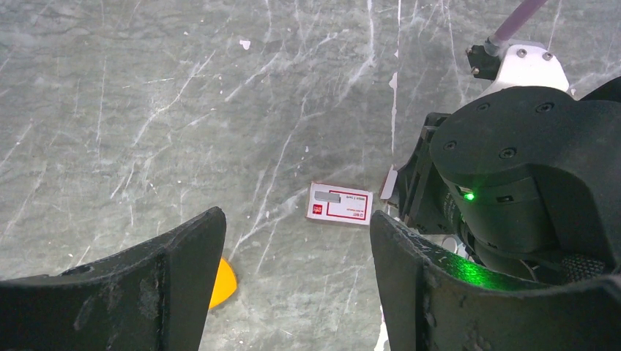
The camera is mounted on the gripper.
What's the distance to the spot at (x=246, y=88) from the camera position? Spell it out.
thirty-five centimetres

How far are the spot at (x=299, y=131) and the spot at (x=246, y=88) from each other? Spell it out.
seven centimetres

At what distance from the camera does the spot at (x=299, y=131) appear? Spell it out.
thirty-five centimetres

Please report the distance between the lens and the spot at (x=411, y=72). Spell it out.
thirty-nine centimetres

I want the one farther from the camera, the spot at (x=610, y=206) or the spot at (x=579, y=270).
the spot at (x=579, y=270)

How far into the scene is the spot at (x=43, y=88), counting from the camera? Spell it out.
thirty-one centimetres

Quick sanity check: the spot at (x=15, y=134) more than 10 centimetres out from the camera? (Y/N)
Y

